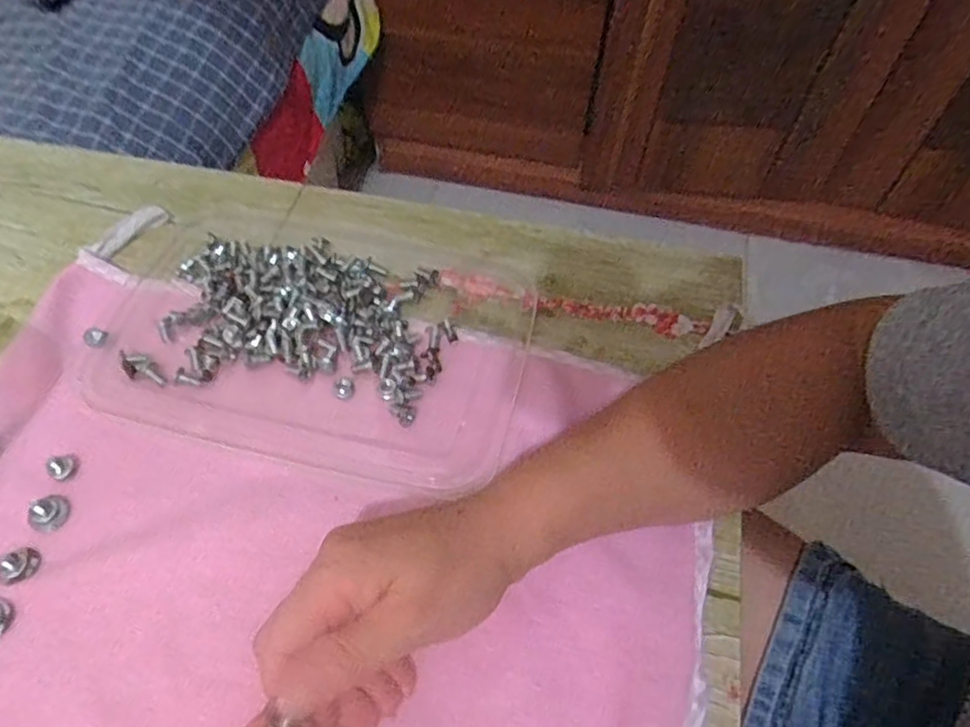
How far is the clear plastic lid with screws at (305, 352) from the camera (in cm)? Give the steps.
Edge pixels: (82, 334), (513, 417)
Real size ≈ 24.7 cm
Size in the image = sqrt((513 - 82)^2 + (417 - 334)^2) = 439 px
Focal length ≈ 630 px
Depth = focal length * real size / size in the image = 630 * 24.7 / 439 = 35.4 cm
